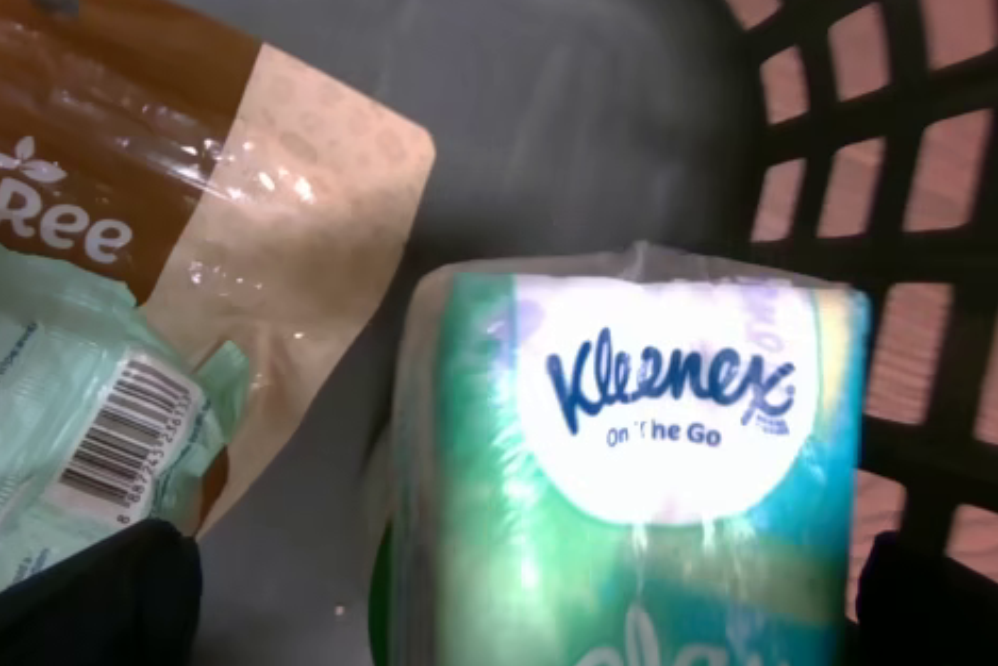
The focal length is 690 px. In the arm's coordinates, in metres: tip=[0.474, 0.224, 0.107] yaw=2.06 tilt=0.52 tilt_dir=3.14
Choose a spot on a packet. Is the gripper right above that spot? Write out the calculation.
Packet: at (37, 433)
Spot straight below the gripper: (516, 561)
Error right in the image ≈ -0.073 m
Error up in the image ≈ 0.014 m
Image right, in the arm's axes = (cos(yaw), sin(yaw)) = (cos(2.06), sin(2.06)) = (-0.470, 0.883)
Image up, in the arm's axes = (-sin(yaw), cos(yaw)) = (-0.883, -0.470)
Move = error right × image right + error up × image up = -0.073 × (-0.470, 0.883) + 0.014 × (-0.883, -0.470) = (0.022, -0.071) m
Goal = tip + move = (0.474, 0.224) + (0.022, -0.071) = (0.496, 0.153) m
Length of the move = √(0.022² + (-0.071)²) = 0.074 m
Lined up (within 0.02 m)? 0.074 ≥ 0.02, so no
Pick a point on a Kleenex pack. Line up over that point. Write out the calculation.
Kleenex pack: at (628, 403)
Spot straight below the gripper: (516, 561)
Error right in the image ≈ 0.002 m
Error up in the image ≈ 0.026 m
Image right, in the arm's axes = (cos(yaw), sin(yaw)) = (cos(2.06), sin(2.06)) = (-0.470, 0.883)
Image up, in the arm's axes = (-sin(yaw), cos(yaw)) = (-0.883, -0.470)
Move = error right × image right + error up × image up = 0.002 × (-0.470, 0.883) + 0.026 × (-0.883, -0.470) = (-0.024, -0.010) m
Goal = tip + move = (0.474, 0.224) + (-0.024, -0.010) = (0.450, 0.214) m
Length of the move = √((-0.024)² + (-0.010)²) = 0.026 m
Lined up before moving (within 0.02 m)? 0.026 ≥ 0.02, so no
